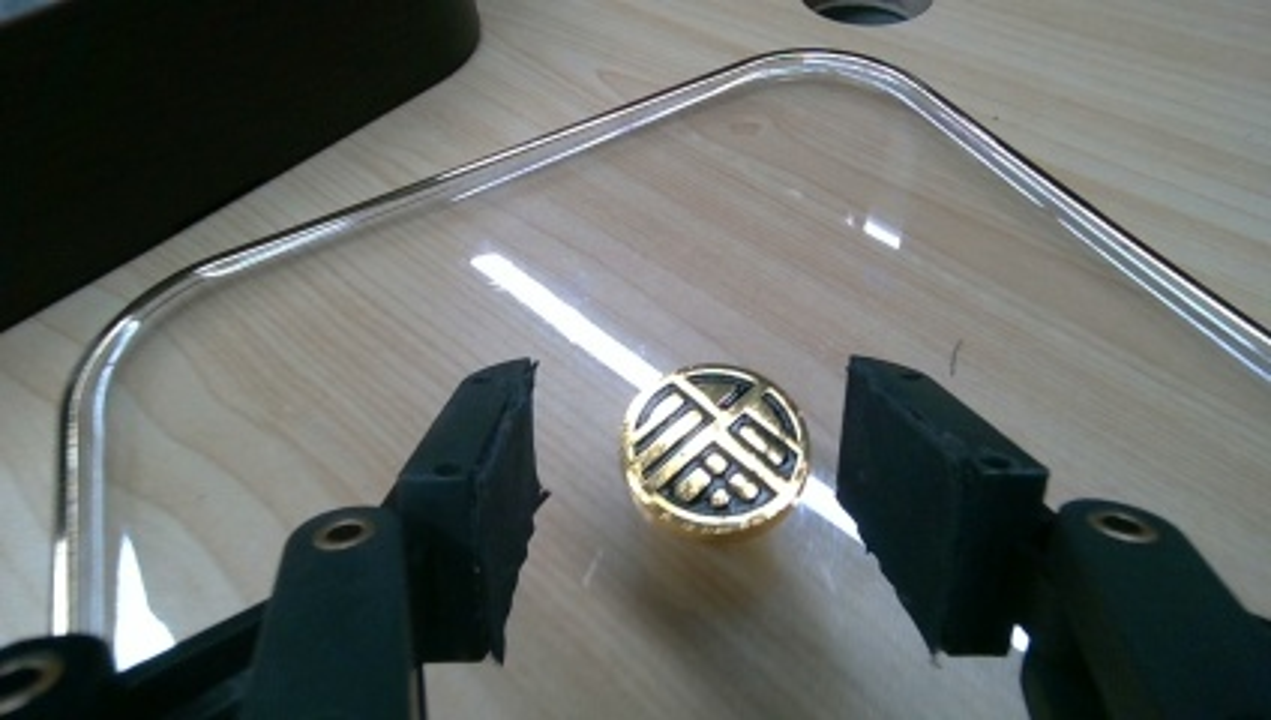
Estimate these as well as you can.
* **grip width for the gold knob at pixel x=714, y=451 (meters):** 0.031
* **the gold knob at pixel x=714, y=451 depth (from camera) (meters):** 0.112
